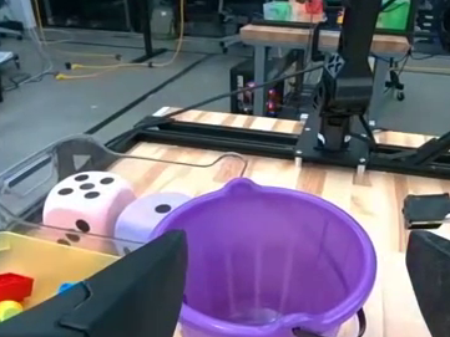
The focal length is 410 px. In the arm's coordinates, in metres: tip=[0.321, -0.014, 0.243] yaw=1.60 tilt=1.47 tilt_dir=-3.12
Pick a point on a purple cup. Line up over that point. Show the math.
Purple cup: pixel (276, 263)
Spot straight below the gripper: below the image
Gap right in the image ≈ 0.006 m
Gap up in the image ≈ 0.225 m
Image right, in the arm's axes = (cos(yaw), sin(yaw)) = (cos(1.60), sin(1.60)) = (-0.029, 1.000)
Image up, in the arm's axes = (-sin(yaw), cos(yaw)) = (-1.000, -0.029)
Move = gap right · image right + gap up · image up = 0.006 · (-0.029, 1.000) + 0.225 · (-1.000, -0.029) = (-0.225, -0.001) m
Target = tip + move = (0.321, -0.014) + (-0.225, -0.001) = (0.096, -0.015) m
Length of the move = √((-0.225)² + (-0.001)²) = 0.225 m
Lined up already (within 0.02 m)? 0.225 ≥ 0.02, so no
